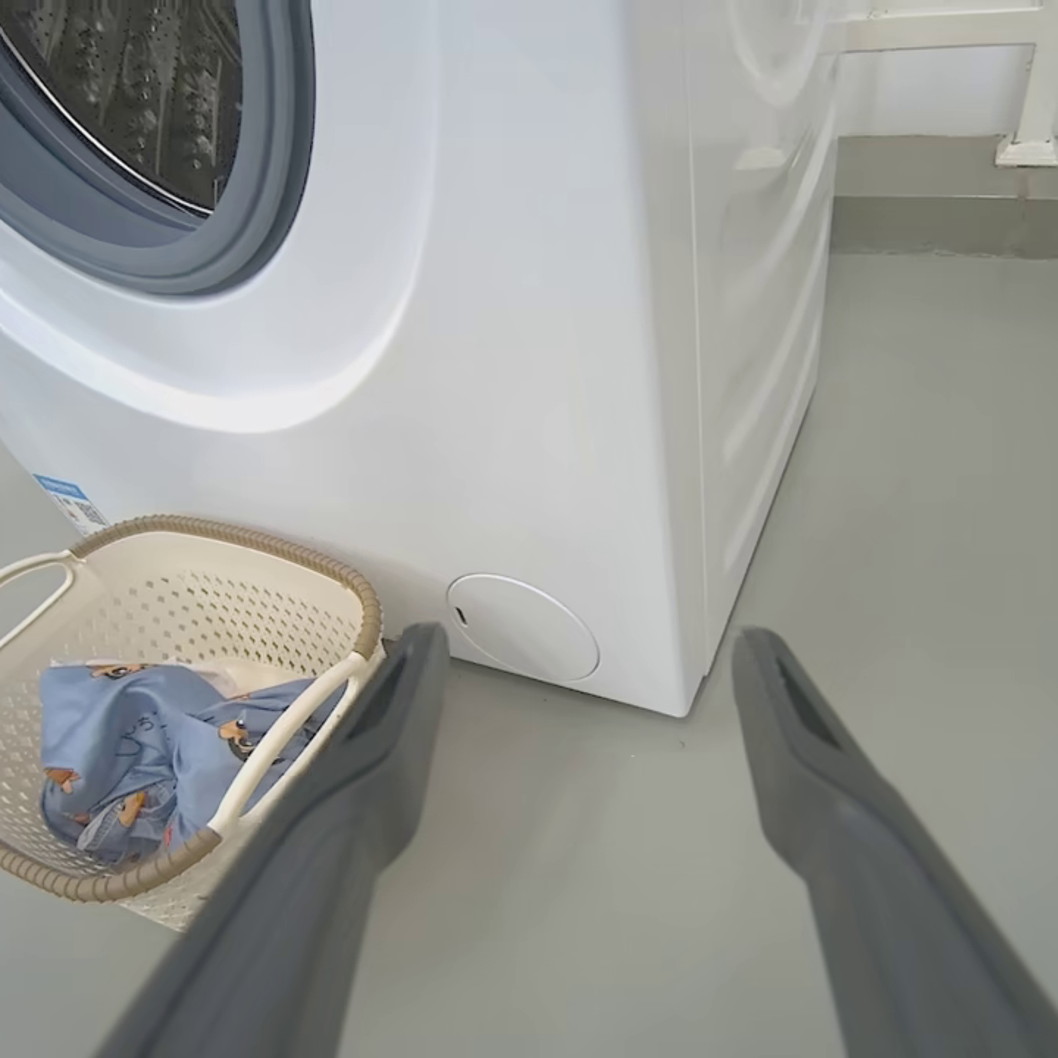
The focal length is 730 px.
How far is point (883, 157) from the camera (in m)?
0.89
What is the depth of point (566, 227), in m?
0.25
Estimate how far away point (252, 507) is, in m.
0.47
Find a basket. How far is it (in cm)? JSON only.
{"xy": [185, 589], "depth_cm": 52.9}
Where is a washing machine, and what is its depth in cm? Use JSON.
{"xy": [348, 266], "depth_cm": 31.8}
